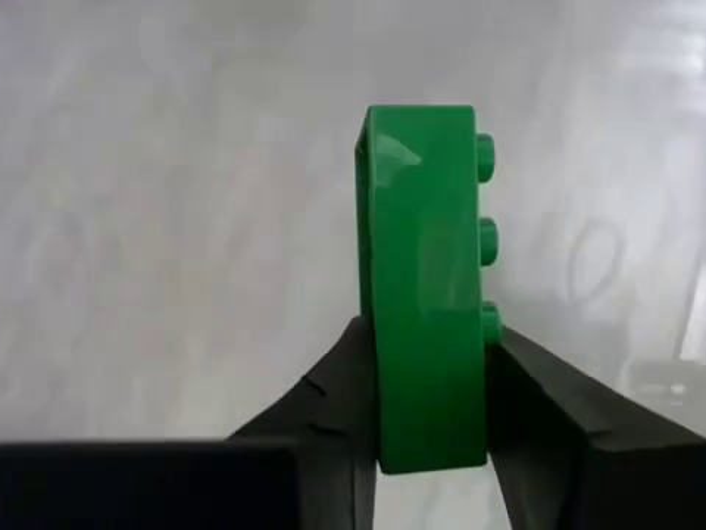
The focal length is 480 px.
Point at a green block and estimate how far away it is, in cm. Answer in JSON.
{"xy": [427, 243], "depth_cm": 8.6}
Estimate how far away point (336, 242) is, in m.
0.180
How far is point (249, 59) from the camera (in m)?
0.204
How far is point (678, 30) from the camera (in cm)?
15.9
